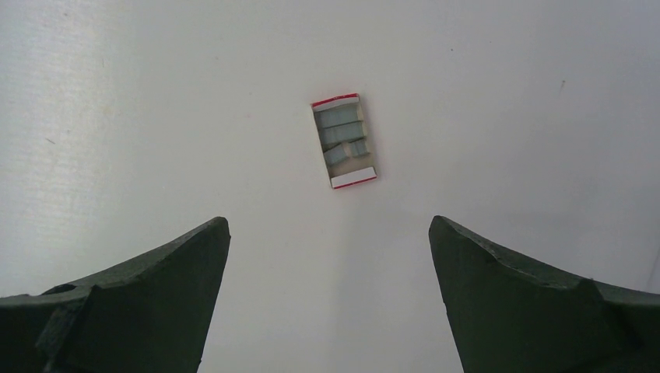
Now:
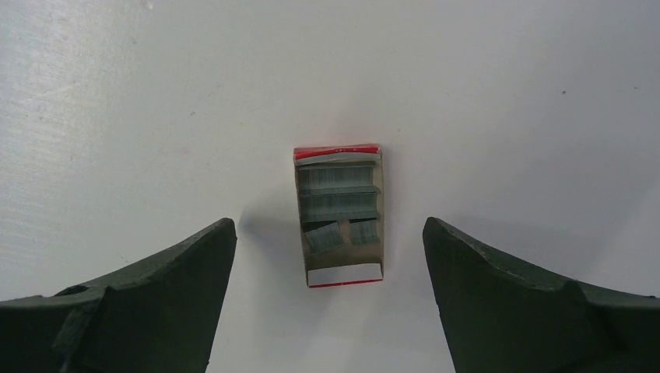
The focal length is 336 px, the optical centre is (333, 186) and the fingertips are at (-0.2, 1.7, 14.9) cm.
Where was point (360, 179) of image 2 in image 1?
[350, 114]
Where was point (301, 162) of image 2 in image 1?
[315, 109]
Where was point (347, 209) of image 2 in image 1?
[346, 134]
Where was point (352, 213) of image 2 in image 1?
[350, 136]
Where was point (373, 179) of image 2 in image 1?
[358, 114]
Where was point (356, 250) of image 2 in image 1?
[356, 160]
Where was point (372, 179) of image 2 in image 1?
[357, 114]
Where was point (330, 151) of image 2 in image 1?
[330, 99]
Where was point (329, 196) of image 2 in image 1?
[334, 127]
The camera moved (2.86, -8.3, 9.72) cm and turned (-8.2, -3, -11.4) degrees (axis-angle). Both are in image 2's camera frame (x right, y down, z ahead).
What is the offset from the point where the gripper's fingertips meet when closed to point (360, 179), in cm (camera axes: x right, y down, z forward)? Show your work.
Same point in image 1: (350, 114)
Lens distortion: small
Corrected for the turn = (350, 114) rotated by (8.2, 3, 11.4) degrees = (388, 68)
Shift in y = 68 - 179 = -111 px
Pixels from centre = 68 - 186 = -118 px
Depth = (focal length * move down - pixels from centre * move ahead) / shift = (336 * (-8.3) - (-118) * 9.72) / (-111) = (-2788.8 - (-1146.96)) / (-111) = -1641.84 / (-111) = 14.8 cm
Right of the camera = (x - centre x) * depth / focal length = (360 - 333) * 14.8 / 336 = 1.2 cm
Down from the camera = (y - centre y) * depth / focal length = (179 - 186) * 14.8 / 336 = -0.3 cm
Offset = (right, down, depth) - fingertips = (1.2, -0.3, 14.8) - (-0.2, 1.7, 14.9) = (1.4, -2.0, -0.1) cm
If I closed now, would that point be between the fingertips? maybe
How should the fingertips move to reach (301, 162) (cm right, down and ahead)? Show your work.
Same point in image 1: (315, 109)
Lens distortion: small
Corrected for the turn = (315, 109) rotated by (8.2, 3, 11.4) degrees = (353, 56)
Shift in y = 56 - 162 = -106 px
Pixels from centre = 56 - 186 = -130 px
Depth = (focal length * move down - pixels from centre * move ahead) / shift = (336 * (-8.3) - (-130) * 9.72) / (-106) = (-2788.8 - (-1263.6)) / (-106) = -1525.2 / (-106) = 14.4 cm
Right of the camera = (x - centre x) * depth / focal length = (301 - 333) * 14.4 / 336 = -1.4 cm
Down from the camera = (y - centre y) * depth / focal length = (162 - 186) * 14.4 / 336 = -1.0 cm
Offset = (right, down, depth) - fingertips = (-1.4, -1.0, 14.4) - (-0.2, 1.7, 14.9) = (-1.2, -2.7, -0.5) cm
If I closed now, would that point be between the fingertips? no
